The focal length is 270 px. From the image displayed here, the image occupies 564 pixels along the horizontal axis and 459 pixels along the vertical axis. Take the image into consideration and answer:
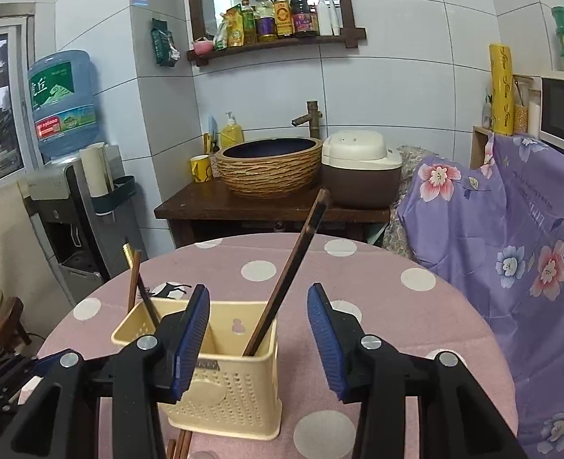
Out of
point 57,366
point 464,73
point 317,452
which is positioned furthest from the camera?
point 464,73

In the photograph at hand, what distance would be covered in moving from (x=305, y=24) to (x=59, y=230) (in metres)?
1.254

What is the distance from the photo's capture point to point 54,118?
0.617 m

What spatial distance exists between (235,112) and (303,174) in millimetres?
535

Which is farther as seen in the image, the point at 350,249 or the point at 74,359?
the point at 350,249

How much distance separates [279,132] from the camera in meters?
1.150

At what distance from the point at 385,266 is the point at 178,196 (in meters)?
0.805

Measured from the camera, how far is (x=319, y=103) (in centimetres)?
105.7

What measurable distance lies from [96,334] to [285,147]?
3.013 ft

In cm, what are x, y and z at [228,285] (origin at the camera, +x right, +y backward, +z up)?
(-10.1, -50.5, -10.7)

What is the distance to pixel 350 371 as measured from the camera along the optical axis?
3.01 inches

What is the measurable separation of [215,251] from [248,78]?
0.835m

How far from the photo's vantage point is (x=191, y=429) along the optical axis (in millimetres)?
242

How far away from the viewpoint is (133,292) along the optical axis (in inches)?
9.23

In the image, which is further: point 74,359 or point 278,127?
point 278,127

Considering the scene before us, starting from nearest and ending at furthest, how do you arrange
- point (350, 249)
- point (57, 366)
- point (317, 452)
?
point (57, 366) < point (317, 452) < point (350, 249)

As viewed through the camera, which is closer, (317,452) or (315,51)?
(317,452)

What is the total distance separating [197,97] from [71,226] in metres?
0.801

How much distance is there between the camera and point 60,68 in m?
0.556

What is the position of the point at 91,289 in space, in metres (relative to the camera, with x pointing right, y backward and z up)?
(-0.753, -0.874, -0.246)

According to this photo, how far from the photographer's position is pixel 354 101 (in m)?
1.024

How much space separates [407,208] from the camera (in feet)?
2.359

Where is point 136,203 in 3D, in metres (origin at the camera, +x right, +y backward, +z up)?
(-0.589, -0.991, 0.103)
